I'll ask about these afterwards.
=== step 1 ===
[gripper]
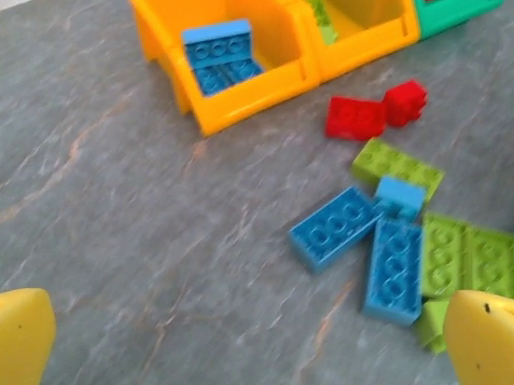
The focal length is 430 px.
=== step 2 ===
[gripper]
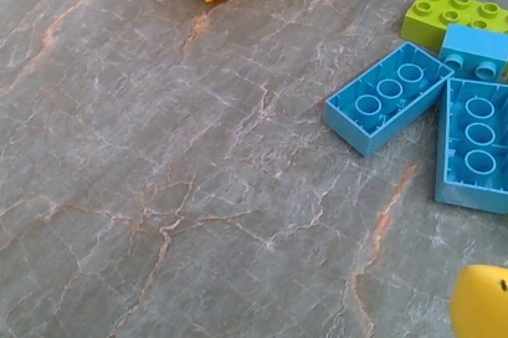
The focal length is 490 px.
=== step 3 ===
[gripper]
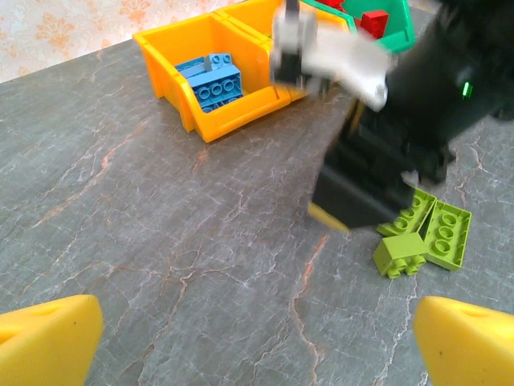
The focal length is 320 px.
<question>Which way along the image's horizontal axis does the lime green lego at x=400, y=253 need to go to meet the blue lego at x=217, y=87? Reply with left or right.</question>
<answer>left</answer>
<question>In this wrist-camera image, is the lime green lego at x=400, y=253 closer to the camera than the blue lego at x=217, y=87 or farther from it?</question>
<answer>closer</answer>
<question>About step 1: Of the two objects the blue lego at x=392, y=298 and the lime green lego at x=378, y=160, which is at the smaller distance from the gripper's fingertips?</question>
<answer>blue lego</answer>
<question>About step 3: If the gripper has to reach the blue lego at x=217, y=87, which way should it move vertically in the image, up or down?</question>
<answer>up</answer>
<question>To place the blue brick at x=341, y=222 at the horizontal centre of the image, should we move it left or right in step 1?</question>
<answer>left</answer>
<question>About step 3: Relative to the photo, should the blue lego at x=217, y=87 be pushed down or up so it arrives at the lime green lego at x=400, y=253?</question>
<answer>down</answer>
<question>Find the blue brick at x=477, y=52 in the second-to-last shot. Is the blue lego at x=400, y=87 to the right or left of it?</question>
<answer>left</answer>
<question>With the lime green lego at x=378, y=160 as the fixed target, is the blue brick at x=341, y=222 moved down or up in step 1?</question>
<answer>up</answer>
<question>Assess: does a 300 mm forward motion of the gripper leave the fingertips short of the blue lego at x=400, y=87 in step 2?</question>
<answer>no</answer>
